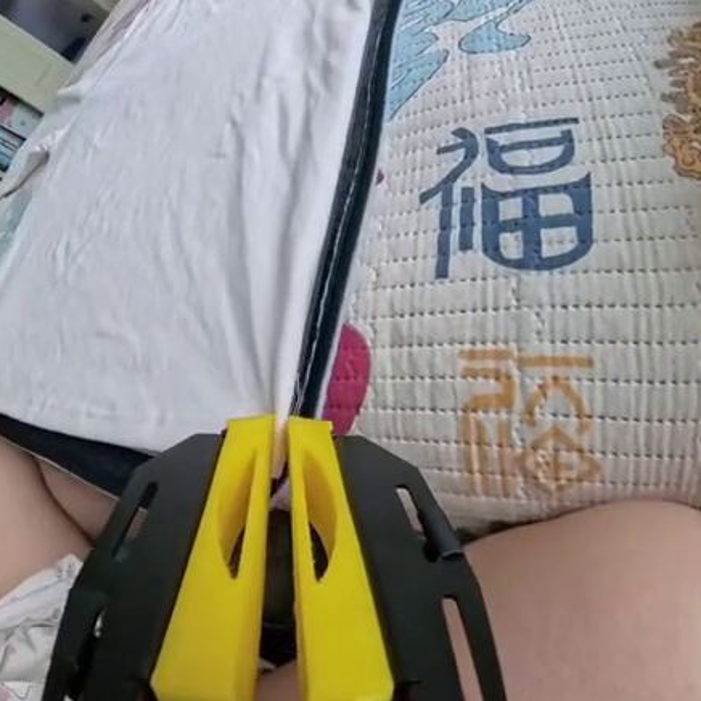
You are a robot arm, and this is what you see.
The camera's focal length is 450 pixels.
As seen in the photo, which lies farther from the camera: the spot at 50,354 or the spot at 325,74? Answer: Comparing how far the spot at 50,354 and the spot at 325,74 are from the camera, the farther is the spot at 50,354.
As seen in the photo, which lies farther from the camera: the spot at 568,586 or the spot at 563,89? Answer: Comparing how far the spot at 568,586 and the spot at 563,89 are from the camera, the farther is the spot at 563,89.
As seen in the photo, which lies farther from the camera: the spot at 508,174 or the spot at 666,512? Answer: Comparing how far the spot at 508,174 and the spot at 666,512 are from the camera, the farther is the spot at 508,174.
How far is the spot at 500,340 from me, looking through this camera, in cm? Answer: The estimated depth of the spot at 500,340 from the camera is 19.1 cm.
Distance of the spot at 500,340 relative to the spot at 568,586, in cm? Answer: As the crow flies, the spot at 568,586 to the spot at 500,340 is 10.2 cm.
